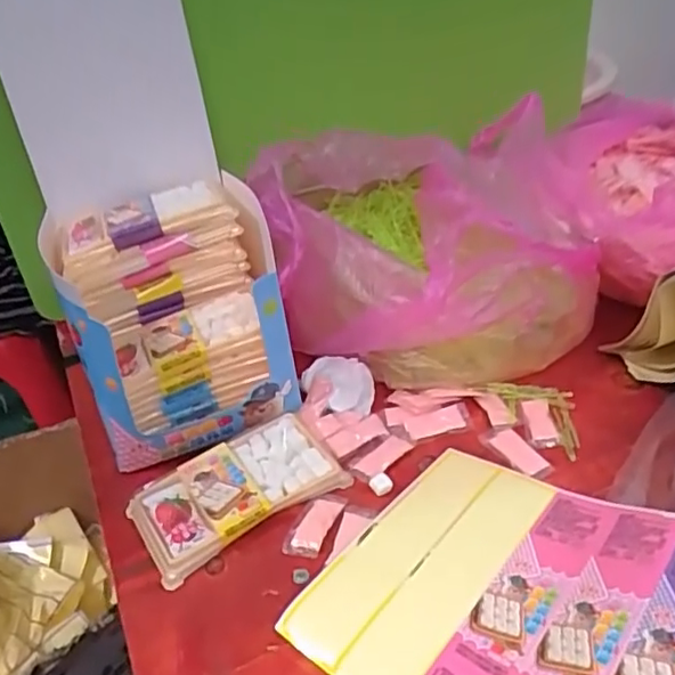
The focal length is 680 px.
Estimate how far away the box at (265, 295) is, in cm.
53.3
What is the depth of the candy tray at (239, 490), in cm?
46.2
